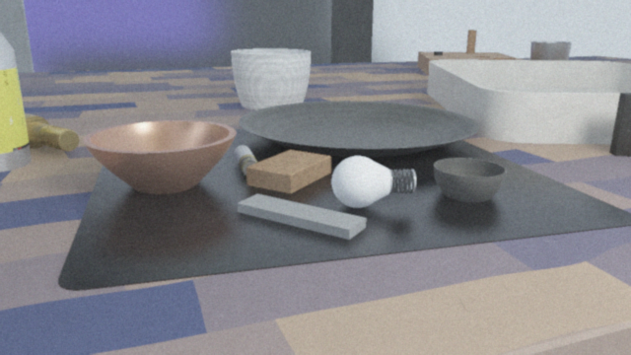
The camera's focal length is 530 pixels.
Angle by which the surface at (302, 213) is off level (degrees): 2 degrees
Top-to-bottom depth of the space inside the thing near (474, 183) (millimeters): 17 mm
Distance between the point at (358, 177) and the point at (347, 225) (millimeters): 39 mm
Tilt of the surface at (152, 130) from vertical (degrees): 29 degrees
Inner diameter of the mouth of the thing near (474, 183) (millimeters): 48 mm
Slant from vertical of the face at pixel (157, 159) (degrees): 27 degrees
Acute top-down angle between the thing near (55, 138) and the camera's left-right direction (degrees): 35 degrees
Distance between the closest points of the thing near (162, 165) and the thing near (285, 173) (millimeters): 19 mm
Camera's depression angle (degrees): 17 degrees
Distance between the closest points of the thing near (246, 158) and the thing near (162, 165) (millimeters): 18 mm
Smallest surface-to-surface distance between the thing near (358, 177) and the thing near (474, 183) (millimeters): 23 mm
